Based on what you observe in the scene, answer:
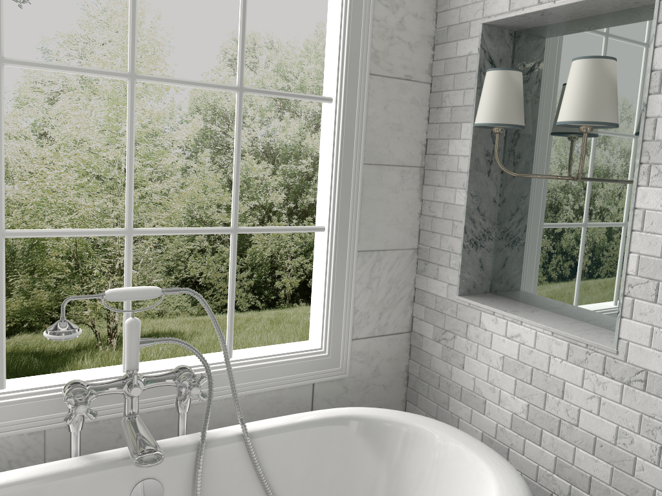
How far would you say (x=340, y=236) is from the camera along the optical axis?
2353mm

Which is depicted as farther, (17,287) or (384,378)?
(17,287)

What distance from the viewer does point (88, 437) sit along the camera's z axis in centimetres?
194

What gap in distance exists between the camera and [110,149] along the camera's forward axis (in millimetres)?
6651

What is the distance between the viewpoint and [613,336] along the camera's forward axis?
1.90m

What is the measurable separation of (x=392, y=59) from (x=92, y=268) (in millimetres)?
5453

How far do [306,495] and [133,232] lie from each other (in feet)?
3.62

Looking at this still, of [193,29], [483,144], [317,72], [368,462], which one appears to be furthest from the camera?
[317,72]

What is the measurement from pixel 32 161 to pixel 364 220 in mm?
5186

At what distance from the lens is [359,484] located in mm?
2076

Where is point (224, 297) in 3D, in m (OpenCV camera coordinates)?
(-1.42, 0.98, 7.63)

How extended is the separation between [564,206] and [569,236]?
113 mm

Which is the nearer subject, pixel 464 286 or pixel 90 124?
pixel 464 286

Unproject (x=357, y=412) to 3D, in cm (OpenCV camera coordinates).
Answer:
(10, 70, 214)

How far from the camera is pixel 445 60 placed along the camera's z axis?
242 cm

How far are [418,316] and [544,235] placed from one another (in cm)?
68

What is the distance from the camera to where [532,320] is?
2051 millimetres

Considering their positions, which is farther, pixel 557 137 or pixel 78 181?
pixel 78 181

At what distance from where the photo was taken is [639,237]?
5.58 feet

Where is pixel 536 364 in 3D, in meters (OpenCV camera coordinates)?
(0.73, 0.50, 2.02)

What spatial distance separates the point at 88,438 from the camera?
1943mm

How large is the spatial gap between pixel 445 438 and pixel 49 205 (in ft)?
18.8

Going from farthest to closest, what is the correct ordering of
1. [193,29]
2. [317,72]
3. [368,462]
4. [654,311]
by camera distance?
1. [317,72]
2. [193,29]
3. [368,462]
4. [654,311]
